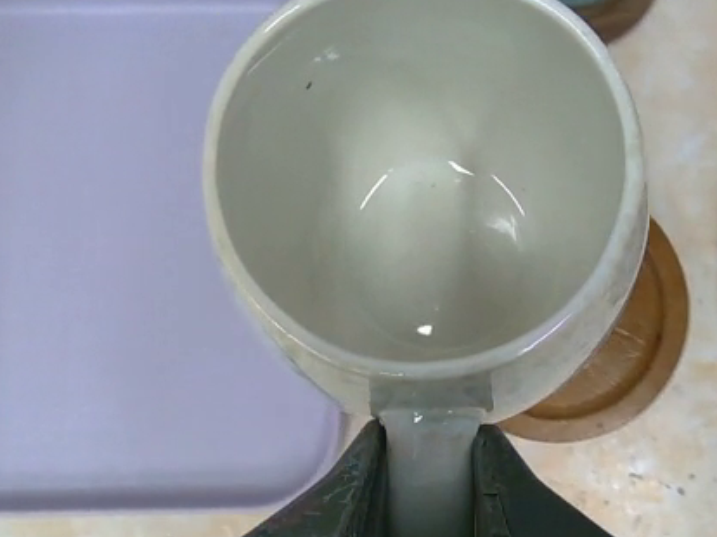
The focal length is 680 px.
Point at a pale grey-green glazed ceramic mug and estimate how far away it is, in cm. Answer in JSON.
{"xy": [421, 158], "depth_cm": 16.0}
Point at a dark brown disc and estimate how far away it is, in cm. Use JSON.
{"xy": [626, 11], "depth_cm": 29.0}
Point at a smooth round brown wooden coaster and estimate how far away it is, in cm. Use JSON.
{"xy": [638, 349], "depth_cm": 27.7}
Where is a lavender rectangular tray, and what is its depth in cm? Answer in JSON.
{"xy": [58, 227], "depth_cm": 28.3}
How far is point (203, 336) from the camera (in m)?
0.281
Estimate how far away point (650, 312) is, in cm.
27.8
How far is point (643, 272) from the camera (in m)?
0.280
